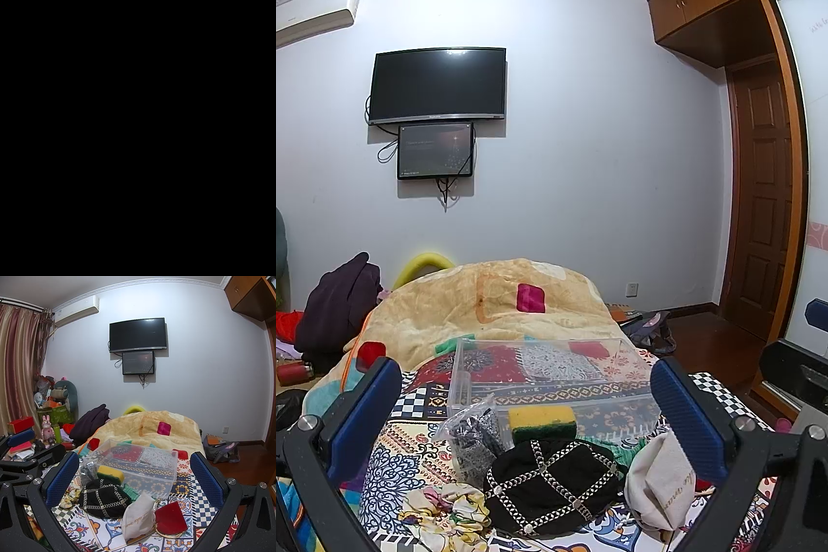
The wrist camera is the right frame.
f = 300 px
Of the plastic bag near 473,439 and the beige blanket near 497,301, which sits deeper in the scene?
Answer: beige blanket
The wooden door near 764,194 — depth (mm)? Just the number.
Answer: 1604
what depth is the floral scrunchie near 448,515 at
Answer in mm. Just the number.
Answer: 192
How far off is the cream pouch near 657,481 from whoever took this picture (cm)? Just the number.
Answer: 19.9
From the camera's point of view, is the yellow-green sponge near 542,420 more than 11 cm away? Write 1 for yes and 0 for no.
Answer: 1
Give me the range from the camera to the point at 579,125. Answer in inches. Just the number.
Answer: 61.4
